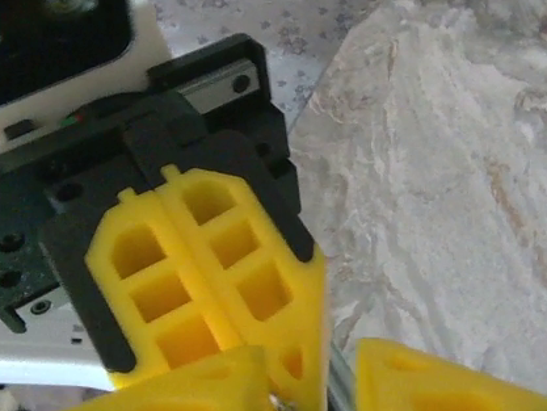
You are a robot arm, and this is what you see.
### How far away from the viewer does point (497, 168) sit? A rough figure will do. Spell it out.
Three hundred ninety-six millimetres.

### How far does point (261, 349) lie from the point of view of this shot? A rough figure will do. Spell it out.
Ninety-four millimetres.

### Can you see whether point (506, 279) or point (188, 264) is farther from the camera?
Point (506, 279).

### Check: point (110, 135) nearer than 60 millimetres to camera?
No.

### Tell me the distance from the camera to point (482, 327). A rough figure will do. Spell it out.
Three hundred sixty-eight millimetres.

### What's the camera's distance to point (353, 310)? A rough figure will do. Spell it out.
Four hundred eighty-three millimetres.

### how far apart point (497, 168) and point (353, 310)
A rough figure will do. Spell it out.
One hundred eighty-five millimetres.

